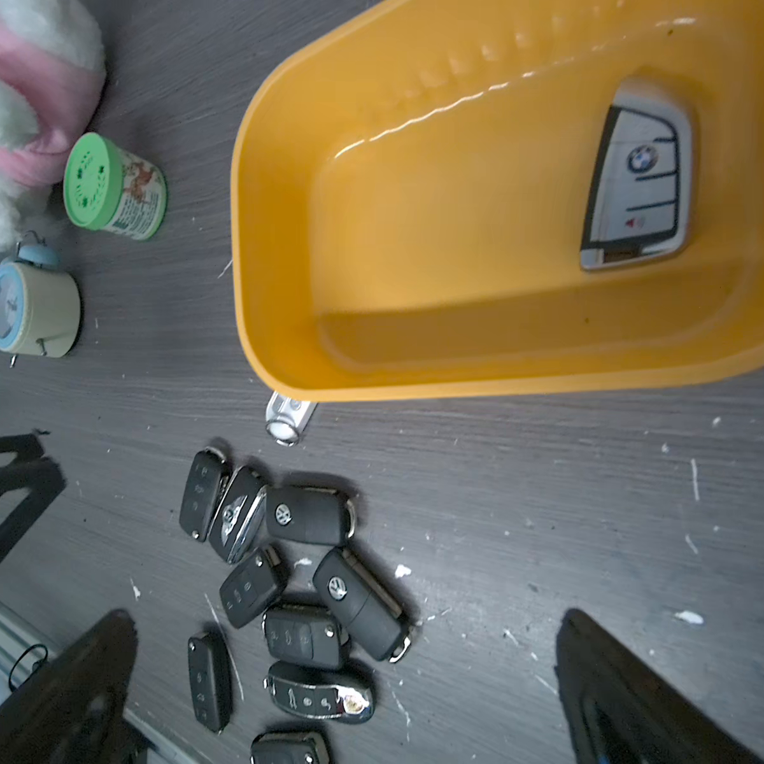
(1) Ranked by vertical place in the image, with rank 1 nearest the top edge, which of the black flip key at pixel [310, 516] or the black VW key at pixel [306, 638] has the lower-numbered rank?
Solution: the black flip key
(2) Cropping slivers off the image's upper edge, which object is lost sooner, the black VW key at pixel [306, 638] or the black flip key at pixel [310, 516]?
Solution: the black flip key
